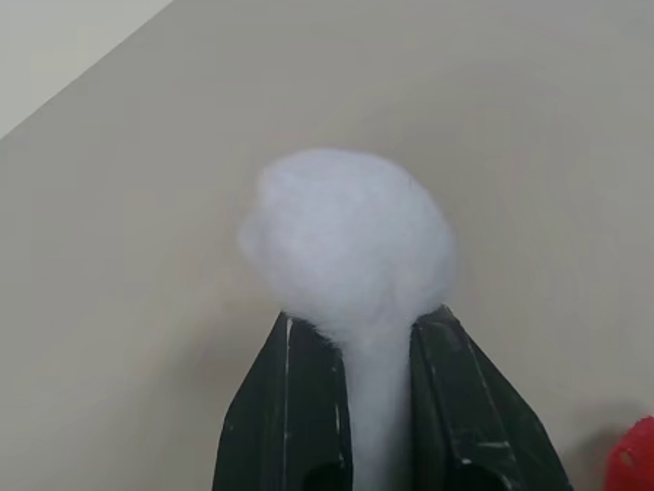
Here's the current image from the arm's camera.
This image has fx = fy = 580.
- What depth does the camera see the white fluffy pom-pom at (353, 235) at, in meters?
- 0.08 meters
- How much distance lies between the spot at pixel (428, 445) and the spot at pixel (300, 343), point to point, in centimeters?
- 2 centimeters
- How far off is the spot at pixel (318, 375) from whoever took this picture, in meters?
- 0.07 meters
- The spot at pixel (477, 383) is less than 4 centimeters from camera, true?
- no
